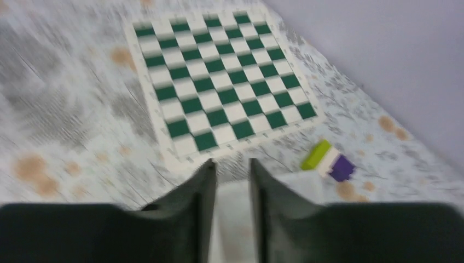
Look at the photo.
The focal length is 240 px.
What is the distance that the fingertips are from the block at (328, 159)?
32 cm
